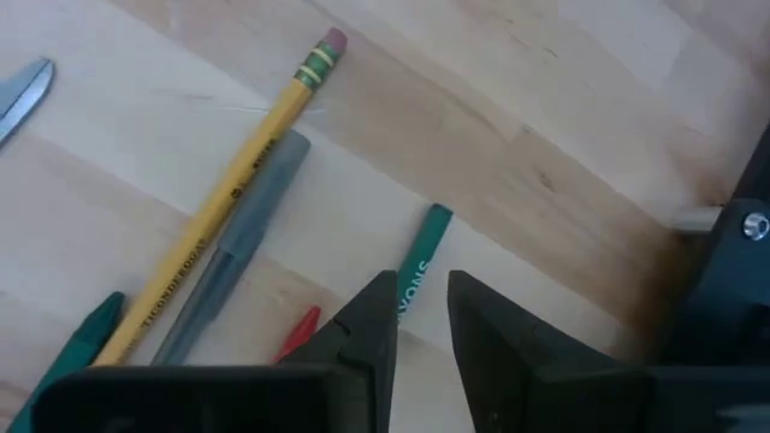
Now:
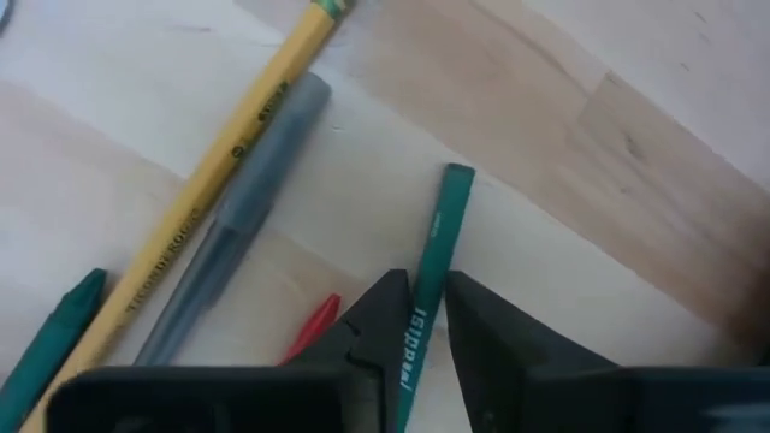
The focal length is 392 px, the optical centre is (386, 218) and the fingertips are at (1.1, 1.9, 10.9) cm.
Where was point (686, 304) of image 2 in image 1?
[593, 301]
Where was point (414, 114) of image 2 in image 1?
[375, 160]
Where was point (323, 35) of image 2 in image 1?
[303, 102]
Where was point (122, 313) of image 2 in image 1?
[138, 328]
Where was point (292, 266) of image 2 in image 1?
[280, 284]
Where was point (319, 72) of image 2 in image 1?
[300, 130]
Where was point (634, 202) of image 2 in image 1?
[547, 222]
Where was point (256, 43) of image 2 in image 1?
[246, 109]
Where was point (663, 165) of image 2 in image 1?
[568, 193]
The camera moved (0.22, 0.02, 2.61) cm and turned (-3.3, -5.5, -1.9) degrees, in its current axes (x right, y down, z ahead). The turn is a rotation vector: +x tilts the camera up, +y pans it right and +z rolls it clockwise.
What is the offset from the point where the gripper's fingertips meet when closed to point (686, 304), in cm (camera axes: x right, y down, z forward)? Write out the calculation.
Match in image 1: (593, 301)
Lens distortion: small
With the camera's turn undone = (593, 301) rotated by (3.3, 5.5, 1.9) degrees = (638, 289)
Shift in x = 638 - 686 = -48 px
Pixels from centre = 638 - 386 = 252 px
Depth = (focal length * move right - pixels from centre * move ahead) / shift = (392 * 0.22 - 252 * 2.61) / (-48) = (86.24 - 657.72) / (-48) = -571.48 / (-48) = 11.9 cm
Right of the camera = (x - centre x) * depth / focal length = (686 - 386) * 11.9 / 392 = 9.1 cm
Down from the camera = (y - centre y) * depth / focal length = (304 - 218) * 11.9 / 392 = 2.6 cm
Offset = (right, down, depth) - fingertips = (9.1, 2.6, 11.9) - (1.1, 1.9, 10.9) = (8.0, 0.7, 1.0) cm
Is that point where the fingertips would close? no
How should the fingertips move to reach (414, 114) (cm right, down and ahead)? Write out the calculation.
Match in image 1: (375, 160)
Lens distortion: small
With the camera's turn undone = (375, 160) rotated by (3.3, 5.5, 1.9) degrees = (415, 137)
Shift in y = 137 - 114 = 23 px
Pixels from centre = 137 - 218 = -81 px
Depth = (focal length * move down - pixels from centre * move ahead) / shift = (392 * 0.02 - (-81) * 2.61) / 23 = (7.84 - (-211.41)) / 23 = 219.25 / 23 = 9.5 cm
Right of the camera = (x - centre x) * depth / focal length = (414 - 386) * 9.5 / 392 = 0.7 cm
Down from the camera = (y - centre y) * depth / focal length = (114 - 218) * 9.5 / 392 = -2.5 cm
Offset = (right, down, depth) - fingertips = (0.7, -2.5, 9.5) - (1.1, 1.9, 10.9) = (-0.4, -4.4, -1.4) cm
Is that point where the fingertips would close? no
